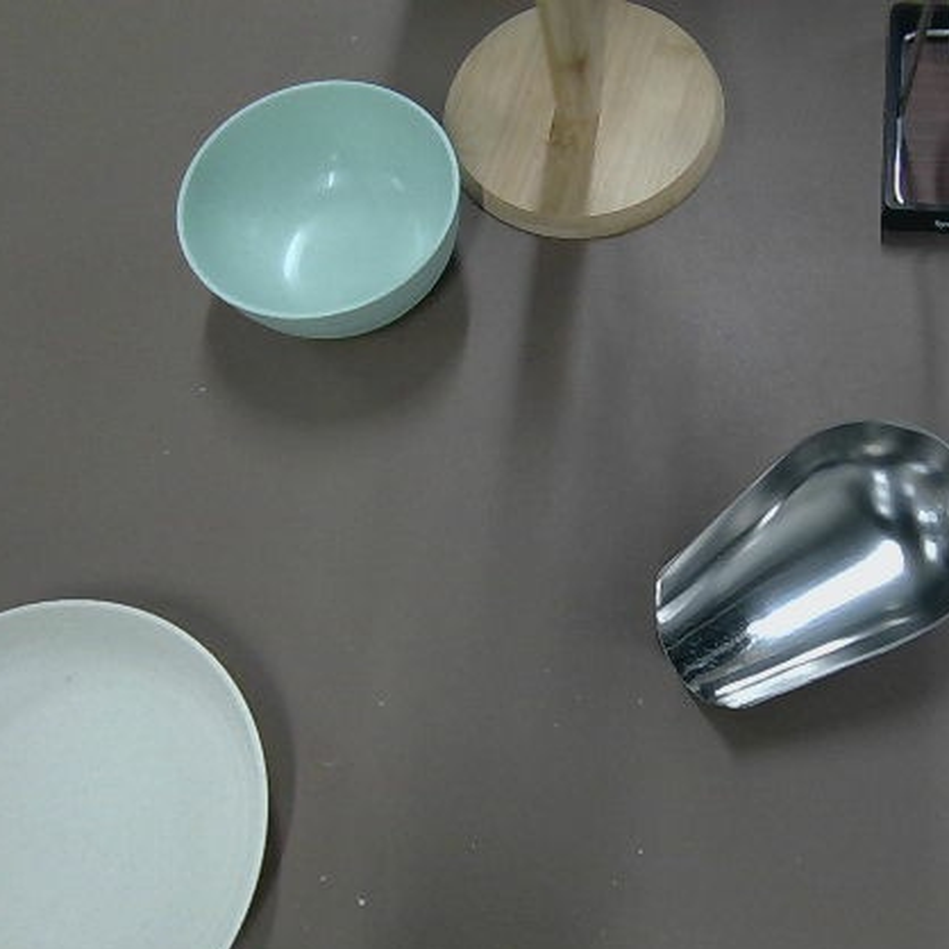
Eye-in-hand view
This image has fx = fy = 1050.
1. To centre the green bowl at x=321, y=194 in the photo, should the green bowl at x=321, y=194 be slid right or left, as seen from the camera?
Right
2. Would rotating the camera to the left push the green bowl at x=321, y=194 further from the centre of view?
No
